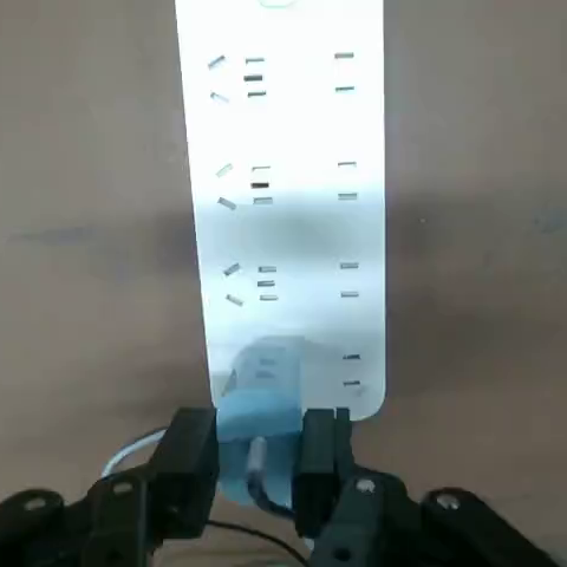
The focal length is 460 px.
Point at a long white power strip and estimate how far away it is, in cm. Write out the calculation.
Location: (281, 73)
Endpoints: (195, 210), (384, 208)
Span in the image = sqrt((384 - 195)^2 + (210 - 208)^2) = 189 px
Physical span: about 8.3 cm
Depth = focal length * physical span / span in the image = 460 * 8.3 / 189 = 20.2 cm
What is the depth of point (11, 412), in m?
0.239
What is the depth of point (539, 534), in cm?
25.0
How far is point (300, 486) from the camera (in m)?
0.113
